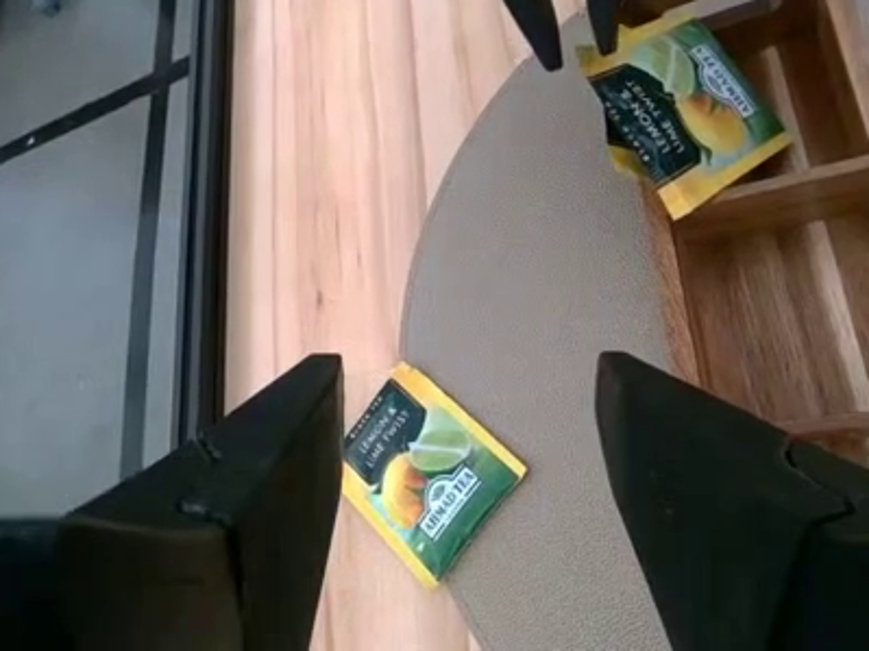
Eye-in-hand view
In the real world, how wide is the yellow-green packet at pixel (432, 473) (cm)?
Answer:
I'd say 7.4 centimetres.
Work out how far the yellow-green packet at pixel (432, 473) is from the camera's viewpoint. (Unit: cm)
Answer:
Roughly 30.2 centimetres from the viewpoint.
Estimate the distance from the camera to the lemon tea packet at pixel (698, 131). (Unit: cm)
Answer:
Somewhere near 24.1 centimetres.
